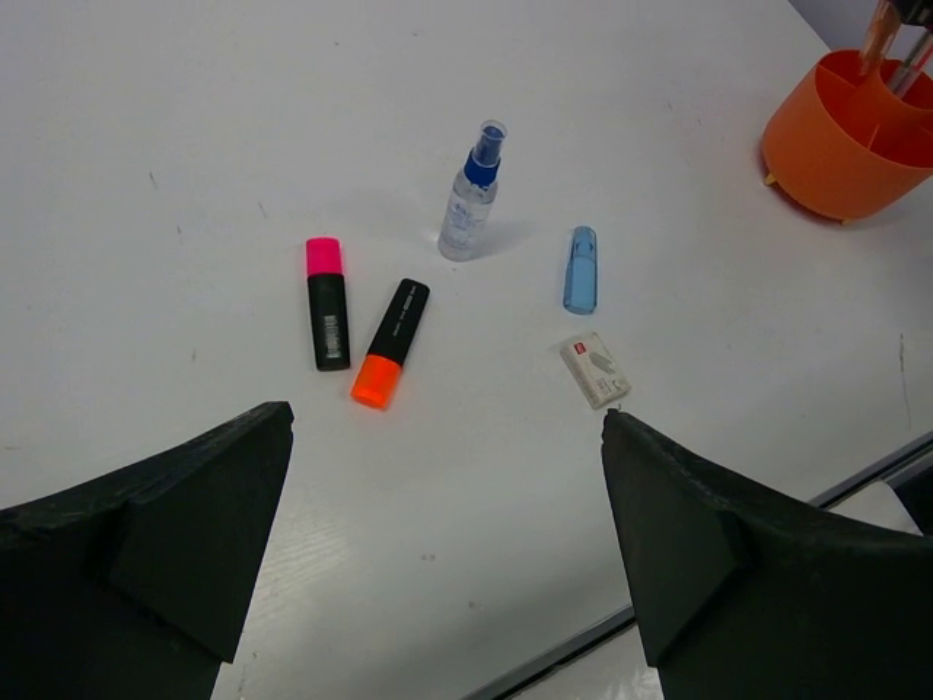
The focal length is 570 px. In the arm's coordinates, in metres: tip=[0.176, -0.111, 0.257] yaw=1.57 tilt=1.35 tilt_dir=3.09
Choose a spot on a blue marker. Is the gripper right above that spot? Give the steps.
Blue marker: pixel (580, 266)
Where the gripper would land: (376, 548)
Gap right in the picture ≈ 0.151 m
Gap up in the picture ≈ 0.228 m
Picture right, in the arm's axes = (cos(yaw), sin(yaw)) = (cos(1.57), sin(1.57)) = (0.001, 1.000)
Picture up, in the arm's axes = (-sin(yaw), cos(yaw)) = (-1.000, 0.001)
Move = gap right × picture right + gap up × picture up = 0.151 × (0.001, 1.000) + 0.228 × (-1.000, 0.001) = (-0.228, 0.151) m
Target = tip + move = (0.176, -0.111) + (-0.228, 0.151) = (-0.052, 0.040) m
Length of the move = √((-0.228)² + 0.151²) = 0.273 m
Lined up (within 0.02 m)? 0.273 ≥ 0.02, so no
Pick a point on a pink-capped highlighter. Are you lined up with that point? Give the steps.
Pink-capped highlighter: pixel (322, 251)
Where the gripper would land: (376, 548)
Gap right in the picture ≈ -0.057 m
Gap up in the picture ≈ 0.208 m
Picture right, in the arm's axes = (cos(yaw), sin(yaw)) = (cos(1.57), sin(1.57)) = (0.001, 1.000)
Picture up, in the arm's axes = (-sin(yaw), cos(yaw)) = (-1.000, 0.001)
Move = gap right × picture right + gap up × picture up = -0.057 × (0.001, 1.000) + 0.208 × (-1.000, 0.001) = (-0.208, -0.057) m
Target = tip + move = (0.176, -0.111) + (-0.208, -0.057) = (-0.032, -0.168) m
Length of the move = √((-0.208)² + (-0.057)²) = 0.216 m
Lined up (within 0.02 m)? 0.216 ≥ 0.02, so no
